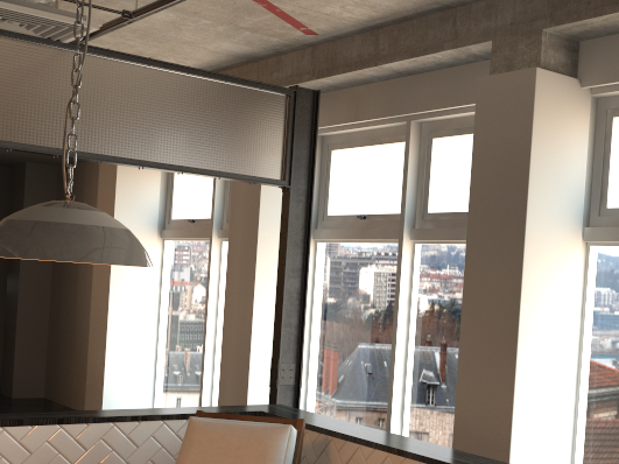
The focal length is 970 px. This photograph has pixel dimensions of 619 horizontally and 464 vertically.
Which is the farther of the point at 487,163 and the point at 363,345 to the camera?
the point at 363,345

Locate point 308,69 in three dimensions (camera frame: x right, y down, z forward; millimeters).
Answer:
(20, -1083, 6809)

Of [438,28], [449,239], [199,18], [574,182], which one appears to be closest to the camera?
[574,182]

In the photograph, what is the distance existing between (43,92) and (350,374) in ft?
8.69

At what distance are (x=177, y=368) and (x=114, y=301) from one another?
2.78 ft

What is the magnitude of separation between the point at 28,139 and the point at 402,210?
2.15m

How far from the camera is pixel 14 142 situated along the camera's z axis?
556 cm

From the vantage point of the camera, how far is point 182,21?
6539mm

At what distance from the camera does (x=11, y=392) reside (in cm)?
1194

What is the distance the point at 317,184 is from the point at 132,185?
278 cm

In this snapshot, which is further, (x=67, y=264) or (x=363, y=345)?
(x=67, y=264)

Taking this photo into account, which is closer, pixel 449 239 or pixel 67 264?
pixel 449 239

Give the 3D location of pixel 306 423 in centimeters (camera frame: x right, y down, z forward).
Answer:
(-1, 97, 498)

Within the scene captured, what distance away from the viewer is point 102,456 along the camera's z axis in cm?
499

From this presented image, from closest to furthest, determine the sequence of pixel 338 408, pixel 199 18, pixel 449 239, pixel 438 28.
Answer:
pixel 438 28 < pixel 449 239 < pixel 199 18 < pixel 338 408

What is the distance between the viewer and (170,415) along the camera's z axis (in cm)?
515

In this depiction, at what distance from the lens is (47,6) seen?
5.21 metres

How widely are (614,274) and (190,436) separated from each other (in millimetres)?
2193

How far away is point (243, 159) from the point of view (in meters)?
6.21

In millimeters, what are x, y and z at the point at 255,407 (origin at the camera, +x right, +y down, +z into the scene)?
(-278, 972, 5529)

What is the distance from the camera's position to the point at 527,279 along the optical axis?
15.4 feet

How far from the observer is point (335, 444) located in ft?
15.6

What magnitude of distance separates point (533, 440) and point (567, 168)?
140 centimetres
